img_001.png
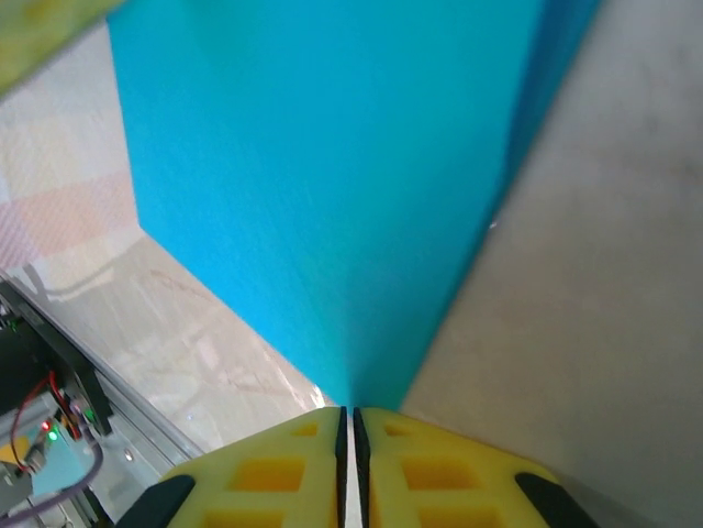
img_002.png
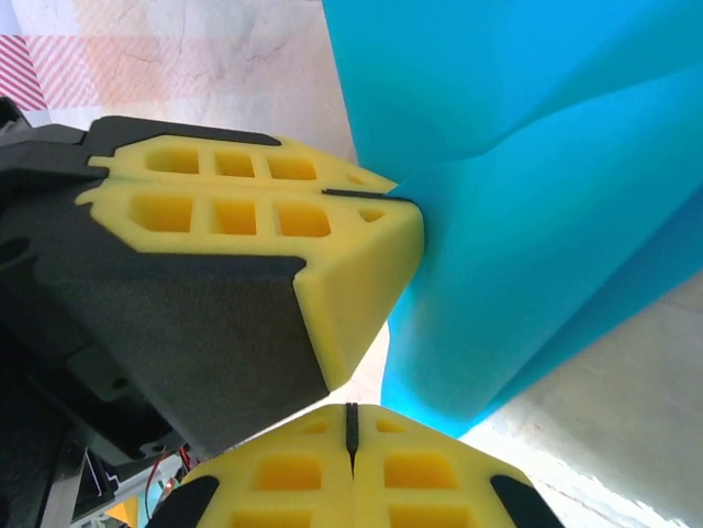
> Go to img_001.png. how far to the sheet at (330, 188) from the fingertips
about 53 millimeters
